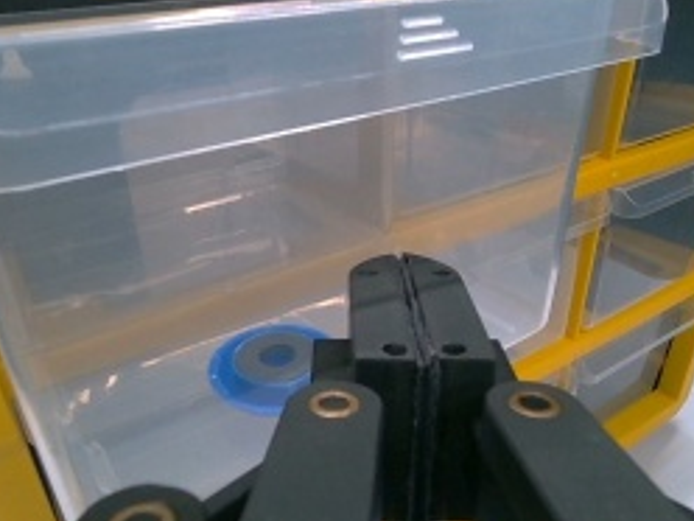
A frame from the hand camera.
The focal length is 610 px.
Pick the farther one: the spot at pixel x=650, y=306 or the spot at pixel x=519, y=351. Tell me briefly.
The spot at pixel x=650, y=306 is more distant.
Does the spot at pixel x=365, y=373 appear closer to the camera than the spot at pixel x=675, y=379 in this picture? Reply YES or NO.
YES
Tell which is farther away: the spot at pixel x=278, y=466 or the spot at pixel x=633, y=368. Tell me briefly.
The spot at pixel x=633, y=368 lies farther out.
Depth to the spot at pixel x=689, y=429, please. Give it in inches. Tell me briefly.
Around 16.3 in.
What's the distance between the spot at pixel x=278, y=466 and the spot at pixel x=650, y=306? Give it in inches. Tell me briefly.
They're about 13.0 in apart.
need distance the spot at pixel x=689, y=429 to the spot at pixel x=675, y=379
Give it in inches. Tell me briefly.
Best guess: 1.6 in.
